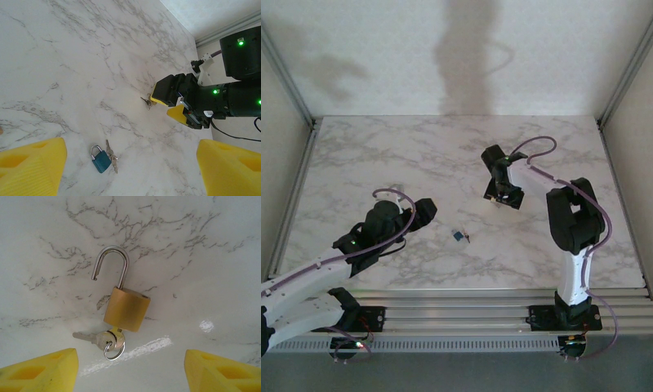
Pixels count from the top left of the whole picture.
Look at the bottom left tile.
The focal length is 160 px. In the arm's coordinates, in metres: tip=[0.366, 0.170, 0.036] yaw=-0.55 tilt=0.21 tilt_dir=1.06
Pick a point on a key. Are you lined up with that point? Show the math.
Key: at (116, 339)
Spot straight below the gripper: (131, 337)
Error right in the picture ~ -0.011 m
Error up in the picture ~ 0.000 m
Picture right, in the arm's axes = (cos(yaw), sin(yaw)) = (cos(-0.55), sin(-0.55)) = (0.853, -0.523)
Picture up, in the arm's axes = (-sin(yaw), cos(yaw)) = (0.523, 0.853)
Move = error right * picture right + error up * picture up = -0.011 * (0.853, -0.523) + 0.000 * (0.523, 0.853) = (-0.009, 0.006) m
Target = tip + move = (0.366, 0.170) + (-0.009, 0.006) = (0.357, 0.176) m
Length of the move = sqrt((-0.009)**2 + 0.006**2) = 0.011 m
Lined up (within 0.02 m)? 0.011 < 0.02, so yes
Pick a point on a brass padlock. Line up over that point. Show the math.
Brass padlock: at (126, 308)
Spot straight below the gripper: (131, 337)
Error right in the picture ~ -0.003 m
Error up in the picture ~ 0.025 m
Picture right, in the arm's axes = (cos(yaw), sin(yaw)) = (cos(-0.55), sin(-0.55)) = (0.853, -0.523)
Picture up, in the arm's axes = (-sin(yaw), cos(yaw)) = (0.523, 0.853)
Move = error right * picture right + error up * picture up = -0.003 * (0.853, -0.523) + 0.025 * (0.523, 0.853) = (0.011, 0.023) m
Target = tip + move = (0.366, 0.170) + (0.011, 0.023) = (0.377, 0.193) m
Length of the move = sqrt(0.011**2 + 0.023**2) = 0.025 m
Lined up already (within 0.02 m)? 0.025 >= 0.02, so no
